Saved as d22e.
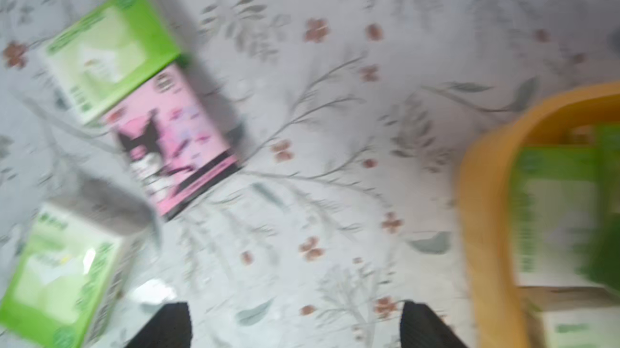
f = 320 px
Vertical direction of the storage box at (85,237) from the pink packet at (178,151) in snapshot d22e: down
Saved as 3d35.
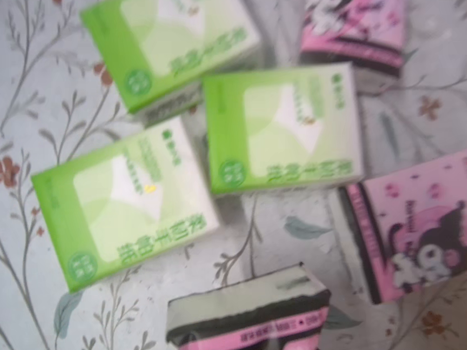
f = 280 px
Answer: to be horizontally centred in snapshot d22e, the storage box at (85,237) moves right.
